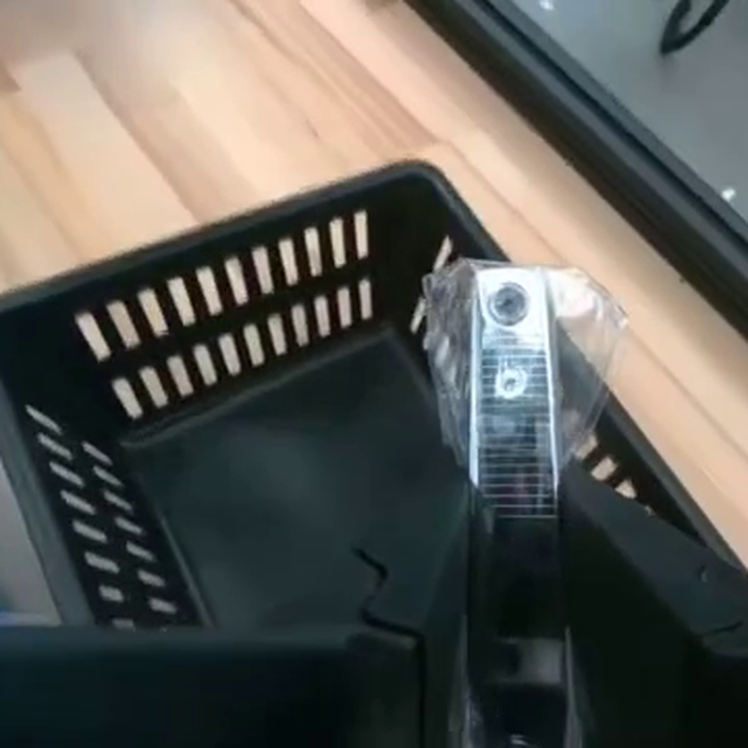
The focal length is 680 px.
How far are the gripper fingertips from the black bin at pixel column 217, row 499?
10.1 centimeters
